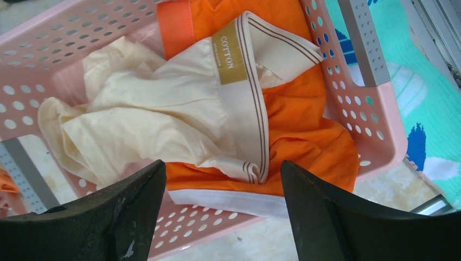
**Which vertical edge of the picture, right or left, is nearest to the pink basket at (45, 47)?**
left

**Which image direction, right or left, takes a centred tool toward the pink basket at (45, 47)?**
left

